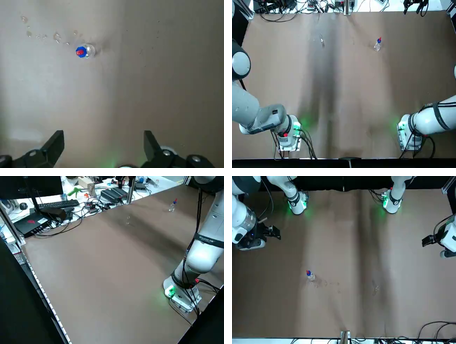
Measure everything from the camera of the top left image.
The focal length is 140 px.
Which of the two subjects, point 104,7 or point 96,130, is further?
point 96,130

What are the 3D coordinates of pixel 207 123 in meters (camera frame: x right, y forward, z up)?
(0.418, 0.591, -0.172)

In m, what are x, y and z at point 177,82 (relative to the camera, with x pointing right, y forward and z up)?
(0.264, 0.554, 0.007)

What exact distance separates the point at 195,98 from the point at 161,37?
0.964ft

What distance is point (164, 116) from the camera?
59.7 centimetres

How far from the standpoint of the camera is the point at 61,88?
596 mm

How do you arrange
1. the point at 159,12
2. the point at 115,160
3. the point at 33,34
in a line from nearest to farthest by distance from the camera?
the point at 159,12
the point at 33,34
the point at 115,160

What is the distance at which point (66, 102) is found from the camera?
0.611m

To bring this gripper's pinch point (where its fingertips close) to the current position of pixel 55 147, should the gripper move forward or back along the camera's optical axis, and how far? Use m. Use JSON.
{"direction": "back", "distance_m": 0.032}

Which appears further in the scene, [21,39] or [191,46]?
[21,39]

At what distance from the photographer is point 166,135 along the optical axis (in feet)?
2.036

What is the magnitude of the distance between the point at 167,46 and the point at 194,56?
0.113 meters

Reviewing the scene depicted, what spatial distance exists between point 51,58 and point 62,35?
0.104 metres

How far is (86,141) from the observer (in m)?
0.658

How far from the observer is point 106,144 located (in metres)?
0.655

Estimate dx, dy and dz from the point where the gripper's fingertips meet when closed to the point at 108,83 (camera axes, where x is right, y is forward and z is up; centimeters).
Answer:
(-0.8, 42.0, 5.9)

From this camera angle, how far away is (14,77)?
59.8cm

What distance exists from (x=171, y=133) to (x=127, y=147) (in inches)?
8.51

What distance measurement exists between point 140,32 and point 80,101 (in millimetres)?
382

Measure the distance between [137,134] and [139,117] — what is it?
0.090 metres

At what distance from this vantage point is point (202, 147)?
62.3cm

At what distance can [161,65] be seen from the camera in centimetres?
54.1

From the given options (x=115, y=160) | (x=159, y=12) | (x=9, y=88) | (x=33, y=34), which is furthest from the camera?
(x=115, y=160)

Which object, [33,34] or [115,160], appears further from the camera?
[115,160]

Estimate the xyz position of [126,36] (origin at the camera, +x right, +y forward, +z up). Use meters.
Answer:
(0.055, 0.521, 0.186)

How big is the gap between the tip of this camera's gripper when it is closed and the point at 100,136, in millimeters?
530

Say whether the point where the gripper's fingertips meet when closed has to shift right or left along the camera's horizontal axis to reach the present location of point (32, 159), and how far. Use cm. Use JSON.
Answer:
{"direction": "left", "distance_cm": 4.5}
